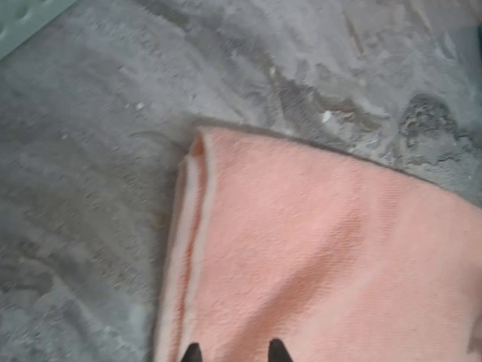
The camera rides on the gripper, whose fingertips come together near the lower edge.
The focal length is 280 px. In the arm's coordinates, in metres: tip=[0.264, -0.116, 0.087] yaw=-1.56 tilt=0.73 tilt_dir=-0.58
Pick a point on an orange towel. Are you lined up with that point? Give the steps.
Orange towel: pixel (324, 252)
Where the gripper would land if it went straight down: (173, 306)
Gap right in the image ≈ 0.106 m
Gap up in the image ≈ 0.026 m
Image right, in the arm's axes = (cos(yaw), sin(yaw)) = (cos(-1.56), sin(-1.56)) = (0.011, -1.000)
Image up, in the arm's axes = (-sin(yaw), cos(yaw)) = (1.000, 0.011)
Move = gap right · image right + gap up · image up = 0.106 · (0.011, -1.000) + 0.026 · (1.000, 0.011) = (0.027, -0.106) m
Goal = tip + move = (0.264, -0.116) + (0.027, -0.106) = (0.291, -0.222) m
Length of the move = √(0.027² + (-0.106)²) = 0.109 m
Lined up (within 0.02 m)? 0.109 ≥ 0.02, so no
